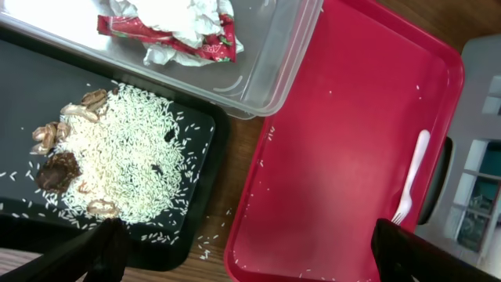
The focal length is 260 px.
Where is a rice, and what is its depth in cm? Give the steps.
Pixel: (120, 143)
Edges: (112, 201), (131, 86)
Size in pixels = √((131 - 112)² + (201 - 86)²) = 117 px
Real size ≈ 12.8 cm
Distance from the camera = focal length × real size / size in pixels = 260 × 12.8 / 117 = 28.4 cm
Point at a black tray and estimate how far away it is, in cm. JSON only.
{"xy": [44, 82], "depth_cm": 24.9}
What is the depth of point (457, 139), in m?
0.384
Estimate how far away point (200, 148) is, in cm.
30.2
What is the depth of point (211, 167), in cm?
30.4
